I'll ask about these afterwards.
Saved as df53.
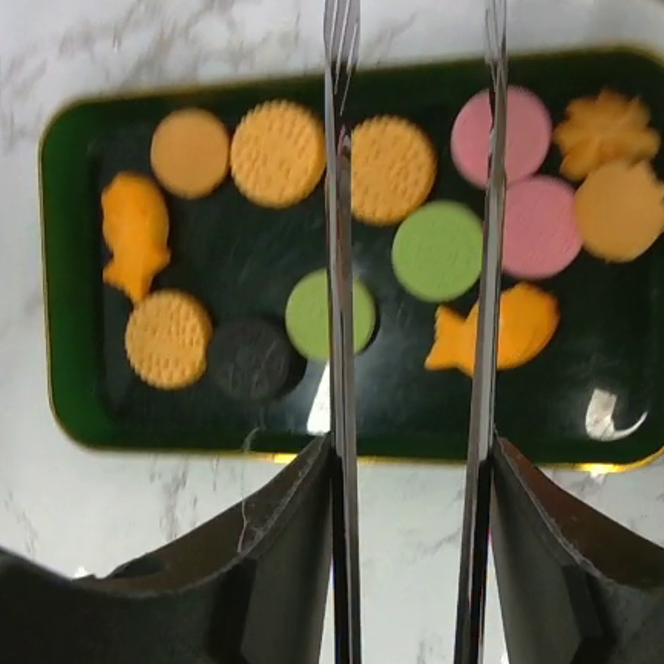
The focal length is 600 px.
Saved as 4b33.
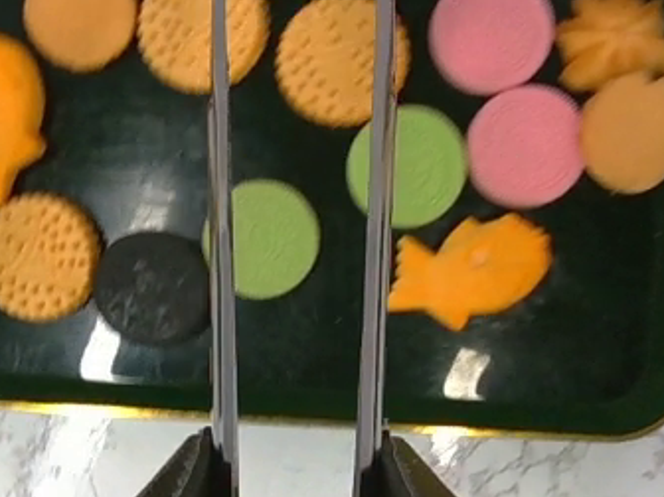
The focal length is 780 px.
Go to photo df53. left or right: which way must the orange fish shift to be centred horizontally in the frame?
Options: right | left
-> right
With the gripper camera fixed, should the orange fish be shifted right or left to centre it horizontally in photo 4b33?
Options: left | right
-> left
